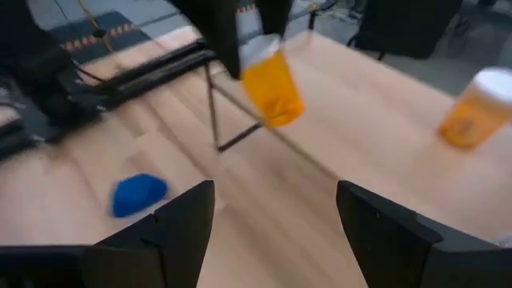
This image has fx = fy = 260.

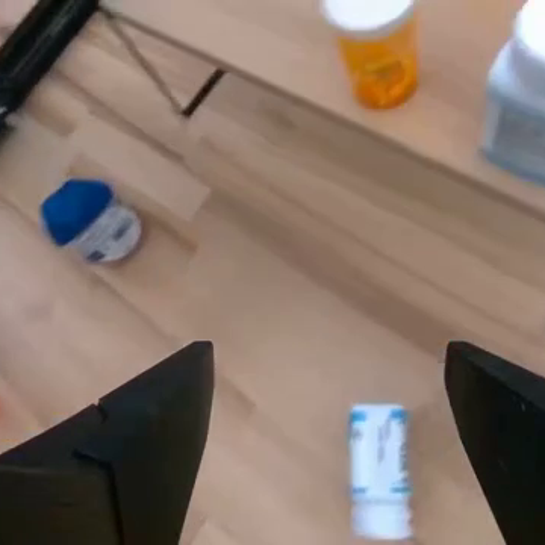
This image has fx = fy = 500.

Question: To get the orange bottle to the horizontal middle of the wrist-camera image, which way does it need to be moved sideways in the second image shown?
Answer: left

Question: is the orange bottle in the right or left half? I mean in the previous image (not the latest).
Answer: right

